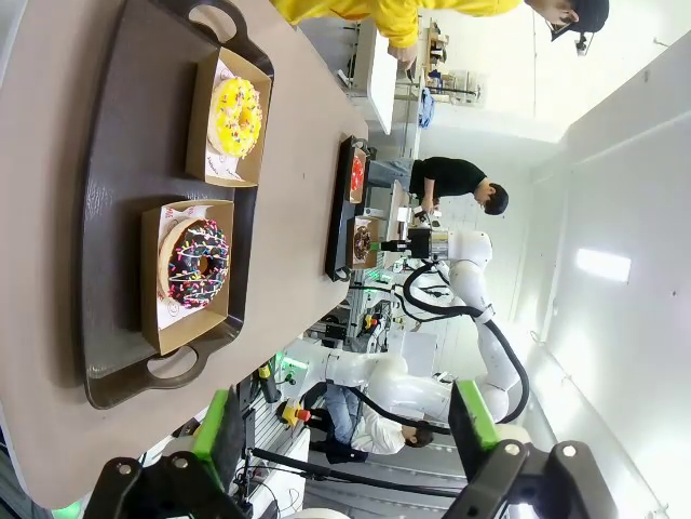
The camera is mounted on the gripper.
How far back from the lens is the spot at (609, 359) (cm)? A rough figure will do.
250cm

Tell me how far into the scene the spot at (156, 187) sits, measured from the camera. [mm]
348mm

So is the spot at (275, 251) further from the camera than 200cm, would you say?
no

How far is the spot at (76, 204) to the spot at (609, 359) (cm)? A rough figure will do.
330cm

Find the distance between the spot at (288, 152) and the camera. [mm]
658mm

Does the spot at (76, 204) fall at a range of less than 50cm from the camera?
yes

